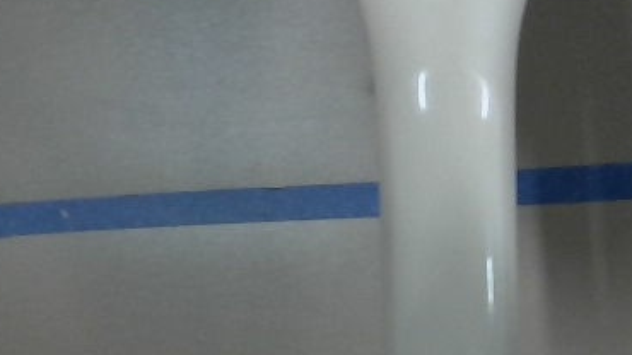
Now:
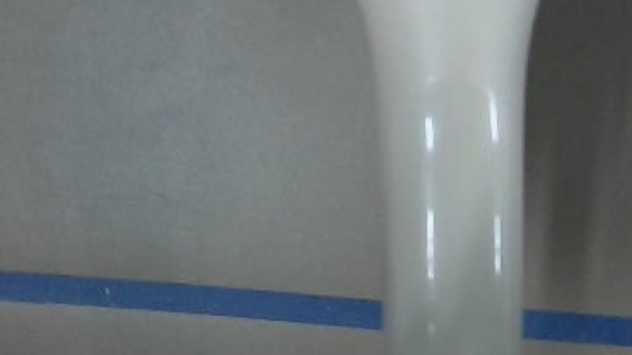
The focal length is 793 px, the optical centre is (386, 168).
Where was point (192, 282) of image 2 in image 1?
[146, 191]
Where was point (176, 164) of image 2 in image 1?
[102, 60]
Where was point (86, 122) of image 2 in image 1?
[5, 28]
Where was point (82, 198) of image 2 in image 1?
[20, 115]
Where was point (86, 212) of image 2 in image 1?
[26, 129]
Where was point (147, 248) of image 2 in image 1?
[94, 160]
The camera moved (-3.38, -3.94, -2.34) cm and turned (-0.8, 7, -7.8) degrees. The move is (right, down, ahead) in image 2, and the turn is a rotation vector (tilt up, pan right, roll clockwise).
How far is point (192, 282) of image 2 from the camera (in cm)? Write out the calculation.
Same point in image 1: (146, 191)
Lens distortion: small
With the camera's turn undone = (146, 191) rotated by (0.8, -7, 7.8) degrees = (36, 140)
Parallax in x = 36 − 192 = -156 px
Pixels from centre = 36 − 386 = -350 px
Depth = (focal length × move right − pixels from centre × move ahead) / parallax = (793 × (-3.38) − (-350) × (-2.34)) / (-156) = (-2680.34 − 819) / (-156) = -3499.34 / (-156) = 22.4 cm
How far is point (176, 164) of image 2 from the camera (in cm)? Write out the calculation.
Same point in image 1: (102, 60)
Lens distortion: small
With the camera's turn undone = (102, 60) rotated by (0.8, -7, 7.8) degrees = (6, -4)
Parallax in x = 6 − 176 = -170 px
Pixels from centre = 6 − 386 = -380 px
Depth = (focal length × move right − pixels from centre × move ahead) / parallax = (793 × (-3.38) − (-380) × (-2.34)) / (-170) = (-2680.34 − 889.2) / (-170) = -3569.54 / (-170) = 21.0 cm
